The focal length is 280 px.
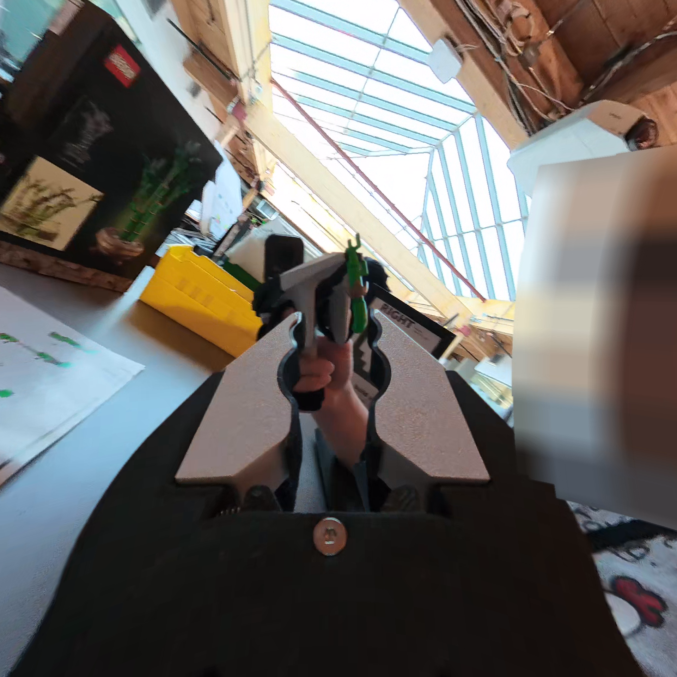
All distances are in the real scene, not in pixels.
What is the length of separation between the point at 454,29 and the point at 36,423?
2.932 m

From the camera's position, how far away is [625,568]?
239 millimetres

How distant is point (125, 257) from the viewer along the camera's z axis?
1.336 feet

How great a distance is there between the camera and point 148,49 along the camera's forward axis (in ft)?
15.240

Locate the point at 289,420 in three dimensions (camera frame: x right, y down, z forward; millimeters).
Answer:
(-13, 22, 77)

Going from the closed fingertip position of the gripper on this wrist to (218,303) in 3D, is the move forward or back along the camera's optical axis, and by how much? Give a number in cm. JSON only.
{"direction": "forward", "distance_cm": 34.6}

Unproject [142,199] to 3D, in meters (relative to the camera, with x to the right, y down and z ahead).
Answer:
(-0.259, -0.184, 0.376)

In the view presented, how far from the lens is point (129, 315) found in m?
0.402

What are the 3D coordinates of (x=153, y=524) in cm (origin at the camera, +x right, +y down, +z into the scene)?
(-3.6, 3.6, 5.6)

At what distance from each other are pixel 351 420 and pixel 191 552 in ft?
1.029

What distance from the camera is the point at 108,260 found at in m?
0.390

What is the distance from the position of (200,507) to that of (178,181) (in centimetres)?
47.4

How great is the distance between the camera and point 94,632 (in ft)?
0.132

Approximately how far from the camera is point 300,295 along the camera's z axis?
21.7 centimetres

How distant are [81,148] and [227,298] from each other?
25.1cm

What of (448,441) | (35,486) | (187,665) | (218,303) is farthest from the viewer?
(218,303)

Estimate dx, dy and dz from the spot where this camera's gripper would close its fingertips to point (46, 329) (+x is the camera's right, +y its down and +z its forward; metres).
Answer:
(-0.273, 0.006, 0.112)

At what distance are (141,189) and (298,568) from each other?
1.527ft

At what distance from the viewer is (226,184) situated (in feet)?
4.510

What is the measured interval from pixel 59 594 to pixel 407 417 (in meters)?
0.075

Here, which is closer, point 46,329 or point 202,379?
point 46,329

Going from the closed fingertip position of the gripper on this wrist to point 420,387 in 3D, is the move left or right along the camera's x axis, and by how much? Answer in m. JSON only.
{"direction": "right", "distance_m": 0.026}

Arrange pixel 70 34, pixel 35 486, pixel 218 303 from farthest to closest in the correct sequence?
pixel 218 303 → pixel 70 34 → pixel 35 486

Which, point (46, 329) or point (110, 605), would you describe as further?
point (46, 329)

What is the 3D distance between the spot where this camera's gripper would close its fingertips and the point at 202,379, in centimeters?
30.9

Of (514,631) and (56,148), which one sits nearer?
(514,631)

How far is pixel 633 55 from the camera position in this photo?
1.834m
